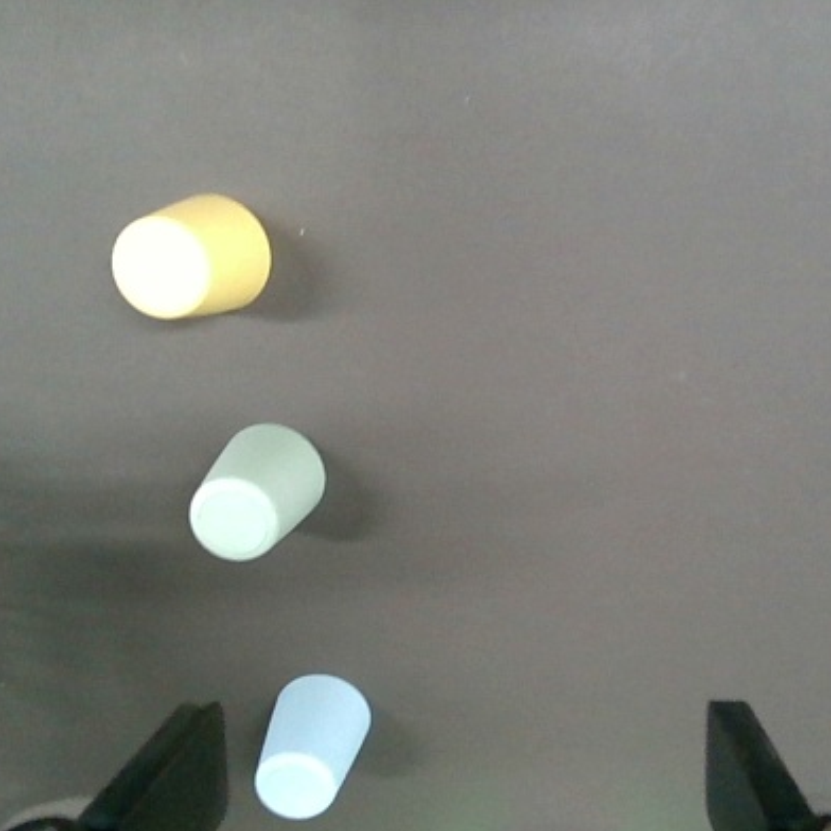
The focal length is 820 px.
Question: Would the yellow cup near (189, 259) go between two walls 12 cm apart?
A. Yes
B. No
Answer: A

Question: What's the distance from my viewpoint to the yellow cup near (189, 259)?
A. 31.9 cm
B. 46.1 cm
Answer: B

